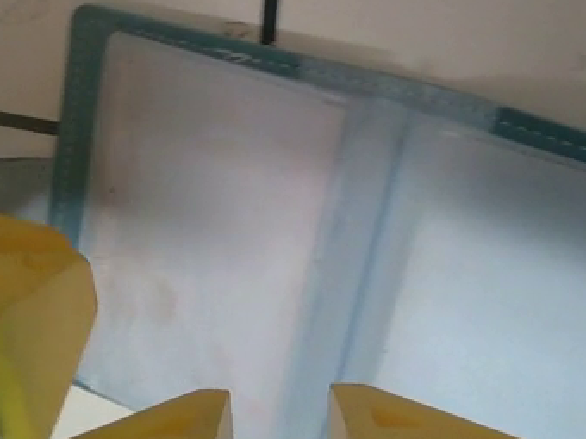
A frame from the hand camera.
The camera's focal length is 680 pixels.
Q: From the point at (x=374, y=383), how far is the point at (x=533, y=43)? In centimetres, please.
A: About 8.1 centimetres, straight-line.
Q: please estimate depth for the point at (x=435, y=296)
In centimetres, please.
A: Estimated at 15.0 centimetres.
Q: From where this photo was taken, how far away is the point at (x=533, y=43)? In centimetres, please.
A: 13.2 centimetres from the camera.
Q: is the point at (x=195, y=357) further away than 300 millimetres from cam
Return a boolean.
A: false
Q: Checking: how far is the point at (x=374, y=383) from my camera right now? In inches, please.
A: About 6.3 inches from the camera.
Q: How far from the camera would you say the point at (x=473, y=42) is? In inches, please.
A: That's 5.3 inches.
